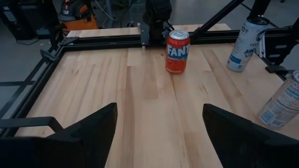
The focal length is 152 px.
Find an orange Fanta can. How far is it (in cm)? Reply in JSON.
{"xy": [177, 52], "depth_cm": 41.9}
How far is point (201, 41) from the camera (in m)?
0.606
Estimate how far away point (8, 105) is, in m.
1.521
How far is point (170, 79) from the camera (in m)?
0.465
